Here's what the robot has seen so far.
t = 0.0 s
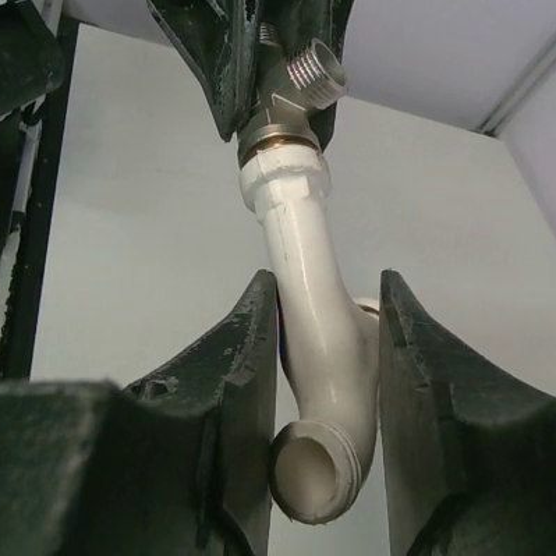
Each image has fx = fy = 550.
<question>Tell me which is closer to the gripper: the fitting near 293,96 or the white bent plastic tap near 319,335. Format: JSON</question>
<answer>{"answer": "white bent plastic tap"}</answer>
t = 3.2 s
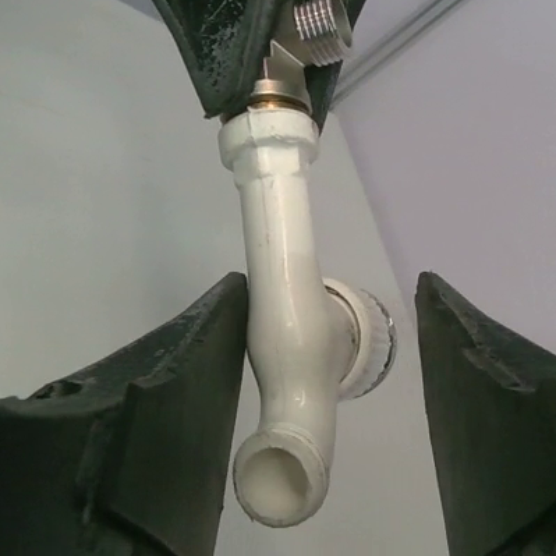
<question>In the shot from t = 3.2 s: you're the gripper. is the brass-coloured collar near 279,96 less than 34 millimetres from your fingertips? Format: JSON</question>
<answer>{"answer": false}</answer>
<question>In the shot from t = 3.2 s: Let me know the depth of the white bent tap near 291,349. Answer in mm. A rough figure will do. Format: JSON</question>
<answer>{"answer_mm": 122}</answer>
